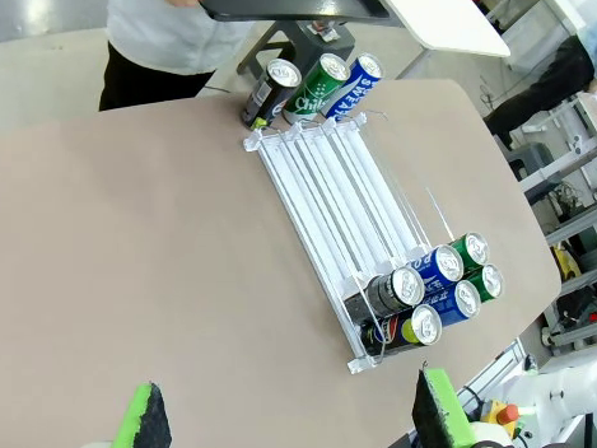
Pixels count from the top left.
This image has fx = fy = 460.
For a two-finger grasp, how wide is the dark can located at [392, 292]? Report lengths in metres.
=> 0.053 metres
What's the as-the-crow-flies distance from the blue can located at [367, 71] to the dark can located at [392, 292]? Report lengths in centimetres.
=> 36.4 centimetres
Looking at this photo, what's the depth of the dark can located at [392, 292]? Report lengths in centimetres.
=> 54.8 centimetres
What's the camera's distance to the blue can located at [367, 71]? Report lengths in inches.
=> 26.8 inches
